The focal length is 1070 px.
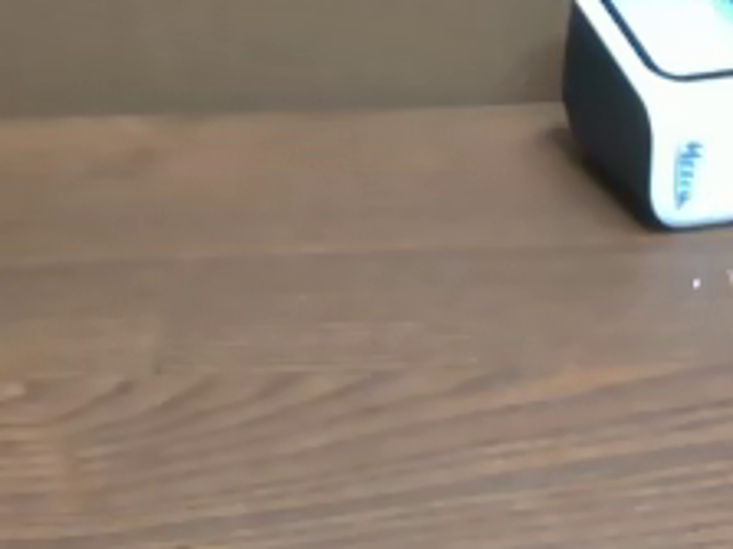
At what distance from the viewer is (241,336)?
1.392 ft

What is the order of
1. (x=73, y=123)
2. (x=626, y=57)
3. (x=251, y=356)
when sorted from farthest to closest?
1. (x=73, y=123)
2. (x=626, y=57)
3. (x=251, y=356)

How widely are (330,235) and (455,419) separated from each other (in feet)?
0.456

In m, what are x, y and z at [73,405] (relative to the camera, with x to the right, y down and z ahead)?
(-0.108, 0.048, 0.385)

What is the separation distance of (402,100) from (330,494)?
33.6 cm

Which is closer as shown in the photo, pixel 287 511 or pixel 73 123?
pixel 287 511

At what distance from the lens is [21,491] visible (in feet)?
1.139

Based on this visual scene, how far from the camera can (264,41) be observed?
0.612m

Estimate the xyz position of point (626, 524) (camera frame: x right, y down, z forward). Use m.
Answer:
(0.080, 0.078, 0.344)

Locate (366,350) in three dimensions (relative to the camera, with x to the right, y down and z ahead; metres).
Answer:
(-0.001, 0.029, 0.420)

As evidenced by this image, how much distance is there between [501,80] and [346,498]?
1.143ft

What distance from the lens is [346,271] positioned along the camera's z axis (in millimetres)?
470

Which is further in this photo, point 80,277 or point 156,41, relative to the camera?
point 156,41

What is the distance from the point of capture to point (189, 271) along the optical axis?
0.468 m

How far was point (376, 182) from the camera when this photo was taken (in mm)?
543

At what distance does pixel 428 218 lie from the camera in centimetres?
50.9

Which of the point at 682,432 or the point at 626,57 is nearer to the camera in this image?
the point at 682,432

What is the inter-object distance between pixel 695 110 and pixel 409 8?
190 millimetres

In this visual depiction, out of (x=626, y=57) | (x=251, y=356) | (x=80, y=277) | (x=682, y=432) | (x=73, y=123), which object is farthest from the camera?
(x=73, y=123)

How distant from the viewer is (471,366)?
0.413 m

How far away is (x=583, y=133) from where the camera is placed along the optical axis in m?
0.556

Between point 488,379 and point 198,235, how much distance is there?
0.162 metres

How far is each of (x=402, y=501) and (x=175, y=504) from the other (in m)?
0.073
